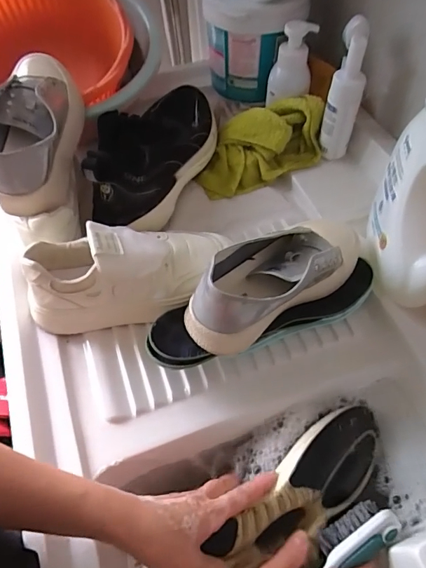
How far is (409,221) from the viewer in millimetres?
471

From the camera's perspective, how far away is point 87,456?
45.2 cm

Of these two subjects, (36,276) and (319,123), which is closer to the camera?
(36,276)

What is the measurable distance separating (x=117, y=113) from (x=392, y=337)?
491 mm

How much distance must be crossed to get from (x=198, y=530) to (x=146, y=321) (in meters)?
0.24

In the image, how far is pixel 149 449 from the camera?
0.46 m

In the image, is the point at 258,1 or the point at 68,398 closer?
the point at 68,398

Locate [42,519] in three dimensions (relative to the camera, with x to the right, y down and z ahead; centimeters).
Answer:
(-13.9, 19.2, 34.7)

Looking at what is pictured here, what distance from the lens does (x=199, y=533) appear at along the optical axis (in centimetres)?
38.6

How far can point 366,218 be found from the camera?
622 mm

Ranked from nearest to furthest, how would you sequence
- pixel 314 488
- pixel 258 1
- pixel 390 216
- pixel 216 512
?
pixel 216 512, pixel 314 488, pixel 390 216, pixel 258 1

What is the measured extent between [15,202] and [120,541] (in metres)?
0.38

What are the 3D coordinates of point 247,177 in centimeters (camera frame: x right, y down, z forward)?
(5.7, -17.6, 70.3)

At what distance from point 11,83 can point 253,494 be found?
0.59m

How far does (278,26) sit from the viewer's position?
64.6 centimetres

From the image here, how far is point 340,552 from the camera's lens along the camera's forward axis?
1.351 feet

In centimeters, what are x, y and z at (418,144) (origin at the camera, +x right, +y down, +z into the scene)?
(21.4, -14.5, 44.2)

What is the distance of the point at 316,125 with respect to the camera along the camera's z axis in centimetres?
67.9

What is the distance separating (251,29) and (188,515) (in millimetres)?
669

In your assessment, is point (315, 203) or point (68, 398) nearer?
point (68, 398)

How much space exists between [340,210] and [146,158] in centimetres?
29.6

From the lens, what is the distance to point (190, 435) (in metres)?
0.47

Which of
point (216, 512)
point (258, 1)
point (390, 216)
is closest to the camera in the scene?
point (216, 512)
